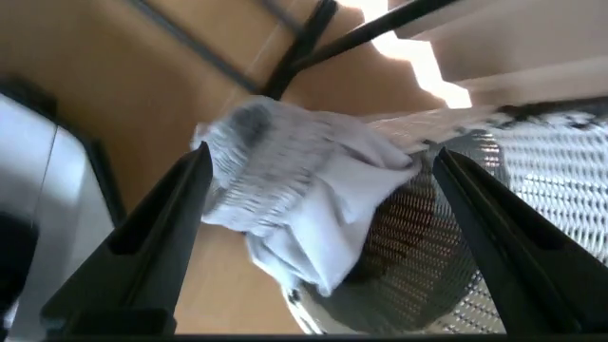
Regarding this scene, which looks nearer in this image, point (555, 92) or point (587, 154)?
point (587, 154)

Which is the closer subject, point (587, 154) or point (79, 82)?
point (587, 154)

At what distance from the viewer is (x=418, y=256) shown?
659mm

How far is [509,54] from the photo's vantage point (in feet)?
2.046

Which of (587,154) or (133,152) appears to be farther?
(133,152)

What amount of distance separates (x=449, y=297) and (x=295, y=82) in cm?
53.2

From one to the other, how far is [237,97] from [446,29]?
47.1 centimetres

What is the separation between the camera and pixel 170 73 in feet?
1.940

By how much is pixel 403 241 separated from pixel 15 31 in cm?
81.4

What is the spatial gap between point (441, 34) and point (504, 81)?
18.0cm

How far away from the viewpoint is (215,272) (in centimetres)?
65.0

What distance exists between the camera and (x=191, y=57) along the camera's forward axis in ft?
1.964

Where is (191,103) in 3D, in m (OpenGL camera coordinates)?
(-0.223, 0.138, -0.614)

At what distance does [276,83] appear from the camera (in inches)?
26.33

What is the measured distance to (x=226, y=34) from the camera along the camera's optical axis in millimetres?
618

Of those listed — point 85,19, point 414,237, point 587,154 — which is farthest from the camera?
point 414,237

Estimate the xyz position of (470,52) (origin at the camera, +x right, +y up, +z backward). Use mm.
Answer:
(369, 264, -679)

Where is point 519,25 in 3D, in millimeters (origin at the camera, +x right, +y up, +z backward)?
(385, 263, -548)

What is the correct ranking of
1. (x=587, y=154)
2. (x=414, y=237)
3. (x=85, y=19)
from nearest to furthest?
(x=587, y=154), (x=85, y=19), (x=414, y=237)

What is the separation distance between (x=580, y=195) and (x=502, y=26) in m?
0.328

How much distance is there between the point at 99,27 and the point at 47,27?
7.4 centimetres

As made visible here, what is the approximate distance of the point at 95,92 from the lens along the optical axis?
21.61 inches

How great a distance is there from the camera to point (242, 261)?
67.8 centimetres
